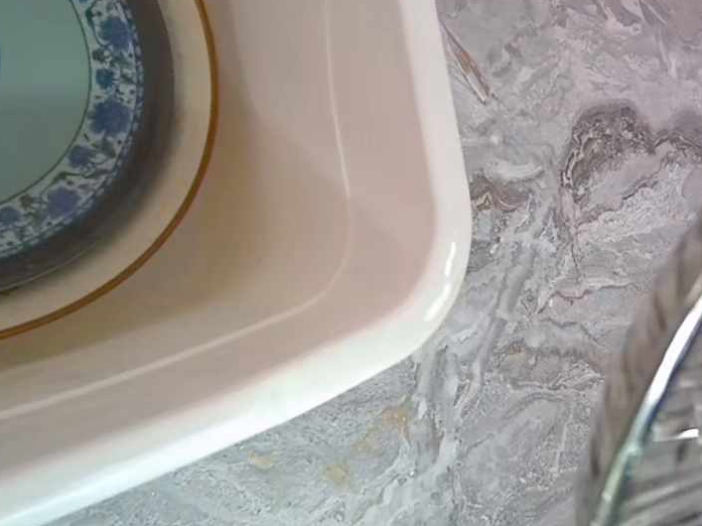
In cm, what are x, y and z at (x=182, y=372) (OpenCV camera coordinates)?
(-4.2, 2.8, 20.2)

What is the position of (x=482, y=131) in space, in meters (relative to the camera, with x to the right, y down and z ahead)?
(0.089, -0.082, 0.443)

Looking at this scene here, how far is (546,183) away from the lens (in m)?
0.47

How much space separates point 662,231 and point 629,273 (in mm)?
58

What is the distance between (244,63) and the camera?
0.30 metres

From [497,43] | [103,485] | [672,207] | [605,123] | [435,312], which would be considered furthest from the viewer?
[672,207]

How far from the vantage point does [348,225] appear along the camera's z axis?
24.4cm

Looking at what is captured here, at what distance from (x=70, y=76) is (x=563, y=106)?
12.59 inches

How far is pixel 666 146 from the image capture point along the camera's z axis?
1.759ft

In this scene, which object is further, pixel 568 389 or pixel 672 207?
pixel 672 207

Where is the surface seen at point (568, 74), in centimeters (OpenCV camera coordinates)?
(16.3, -13.3, 48.2)

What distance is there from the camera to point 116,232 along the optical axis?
277mm

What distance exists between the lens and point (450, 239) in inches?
8.23

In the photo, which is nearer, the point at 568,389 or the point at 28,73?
the point at 28,73

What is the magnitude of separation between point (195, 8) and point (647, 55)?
394 mm

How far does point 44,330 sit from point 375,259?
115 mm

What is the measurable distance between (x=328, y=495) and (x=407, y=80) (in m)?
0.25

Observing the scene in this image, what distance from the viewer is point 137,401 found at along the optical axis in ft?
0.62

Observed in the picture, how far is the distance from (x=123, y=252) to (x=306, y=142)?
74 mm

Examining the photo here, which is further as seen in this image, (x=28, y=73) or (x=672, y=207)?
(x=672, y=207)

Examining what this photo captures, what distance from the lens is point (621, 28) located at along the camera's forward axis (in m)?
0.51

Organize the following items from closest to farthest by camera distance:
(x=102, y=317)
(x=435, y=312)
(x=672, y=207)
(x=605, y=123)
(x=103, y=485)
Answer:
(x=103, y=485) → (x=435, y=312) → (x=102, y=317) → (x=605, y=123) → (x=672, y=207)

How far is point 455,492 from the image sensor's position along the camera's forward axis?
0.42 m
